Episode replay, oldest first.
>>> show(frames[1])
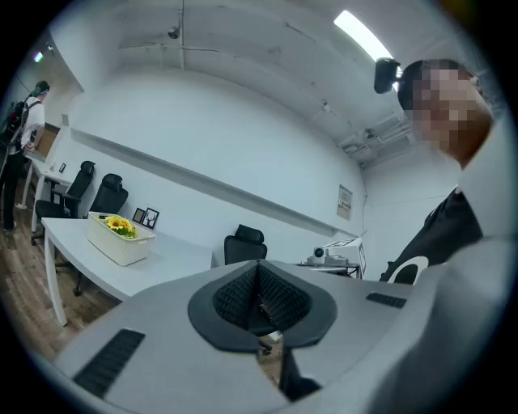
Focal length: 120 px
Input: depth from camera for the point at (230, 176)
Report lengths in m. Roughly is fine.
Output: 1.2 metres from the camera.
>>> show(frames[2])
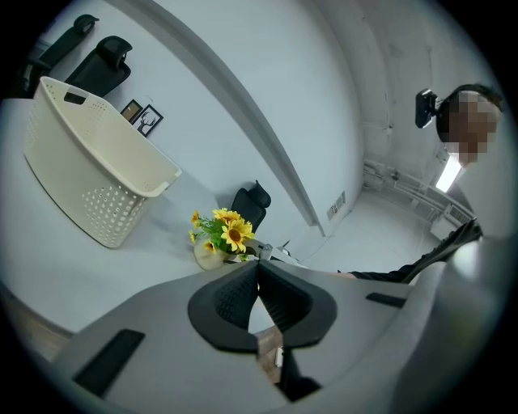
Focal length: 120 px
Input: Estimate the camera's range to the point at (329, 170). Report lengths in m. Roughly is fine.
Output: Roughly 1.4 metres.
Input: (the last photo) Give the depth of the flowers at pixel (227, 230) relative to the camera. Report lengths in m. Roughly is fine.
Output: Somewhere near 0.3 metres.
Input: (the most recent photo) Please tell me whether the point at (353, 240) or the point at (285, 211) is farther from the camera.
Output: The point at (353, 240).
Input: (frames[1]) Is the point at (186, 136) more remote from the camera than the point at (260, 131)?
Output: No.
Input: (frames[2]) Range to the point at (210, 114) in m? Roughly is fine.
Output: About 0.7 metres.
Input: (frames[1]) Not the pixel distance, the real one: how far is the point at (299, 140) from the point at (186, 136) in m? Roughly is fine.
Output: About 1.4 metres, straight-line.
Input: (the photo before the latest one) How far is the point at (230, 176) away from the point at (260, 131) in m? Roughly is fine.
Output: Somewhere around 0.7 metres.
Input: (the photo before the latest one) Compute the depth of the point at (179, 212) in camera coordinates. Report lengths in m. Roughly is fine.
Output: Close to 1.1 metres.
